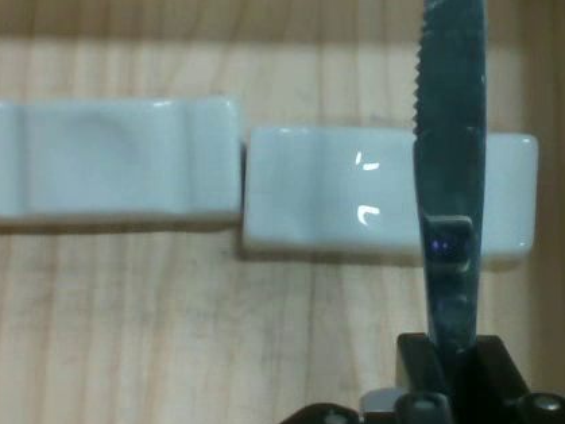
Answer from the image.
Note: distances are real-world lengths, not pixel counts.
how far away is the point at <86, 212> from the point at <80, 227>
Answer: 14 mm
Estimate the distance that separates the point at <518, 358> and the point at <521, 77>.
Answer: 106 mm
From where this photo was taken, how far away is the point at <242, 381>?
Answer: 289 mm
For this image, is the point at <80, 227> less than 100 mm away from the camera? Write 1 for yes and 0 for no.
Answer: 0
Kindly provide the distance between the point at <6, 336> and the point at <92, 61>.
Answer: 107 mm
At what distance from the camera does the point at <518, 358> appear?
Answer: 287 mm
Looking at this photo, what's the depth of the point at <521, 77>?
Answer: 309 mm
the depth at the point at <86, 212>?
Answer: 292 mm
